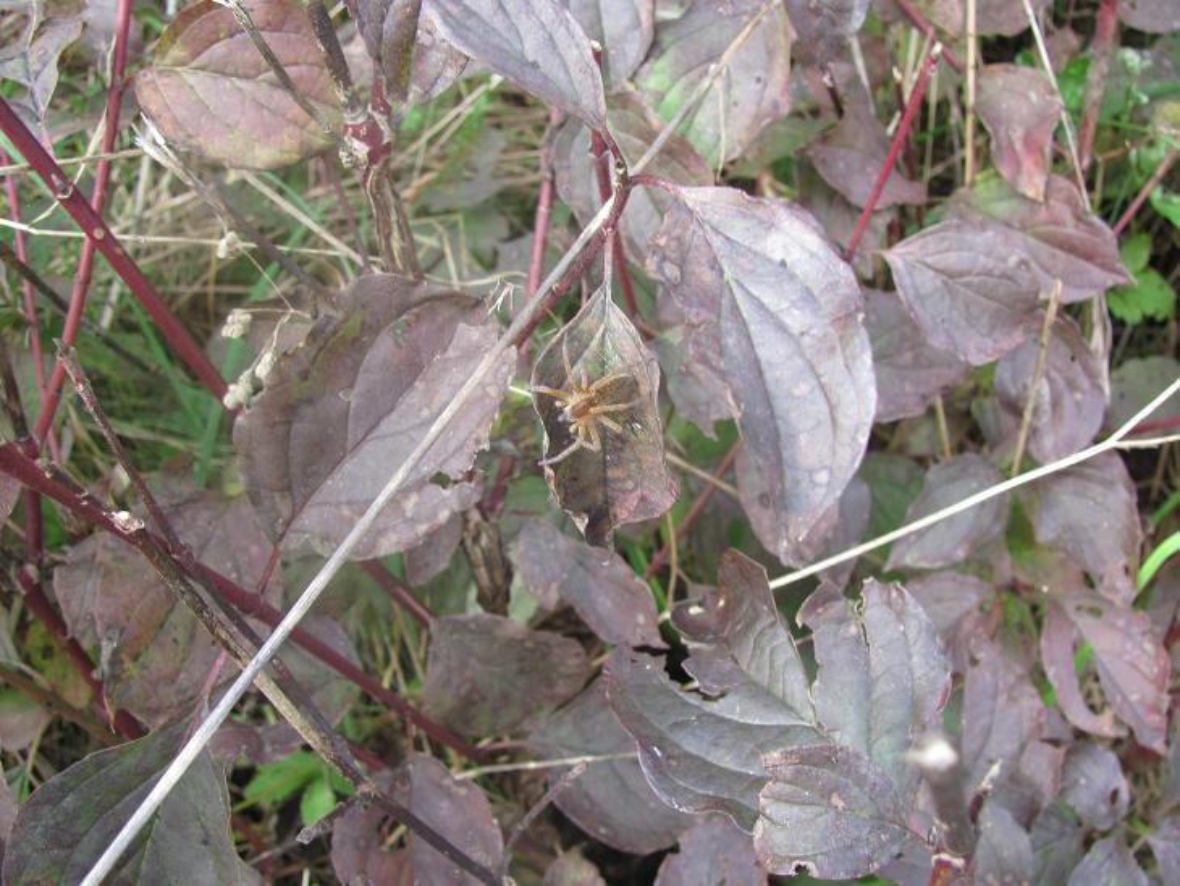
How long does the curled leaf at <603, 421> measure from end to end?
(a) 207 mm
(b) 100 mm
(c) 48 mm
c
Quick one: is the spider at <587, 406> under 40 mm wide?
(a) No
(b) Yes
b
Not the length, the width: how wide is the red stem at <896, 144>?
3 mm
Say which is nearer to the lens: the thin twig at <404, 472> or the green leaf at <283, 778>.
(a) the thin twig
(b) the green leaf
a
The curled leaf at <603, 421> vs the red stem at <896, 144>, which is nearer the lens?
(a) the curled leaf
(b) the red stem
a
